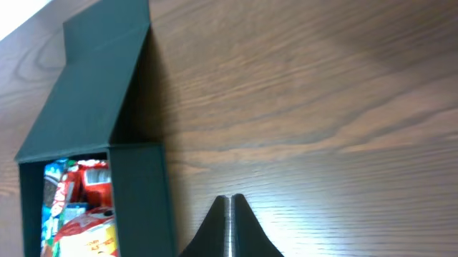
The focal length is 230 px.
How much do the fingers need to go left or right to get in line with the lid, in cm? Should be 19.3 cm to the left.
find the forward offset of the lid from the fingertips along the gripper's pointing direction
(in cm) 31.9 cm more.
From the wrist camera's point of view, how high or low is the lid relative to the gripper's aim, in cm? Target offset 5.7 cm up.
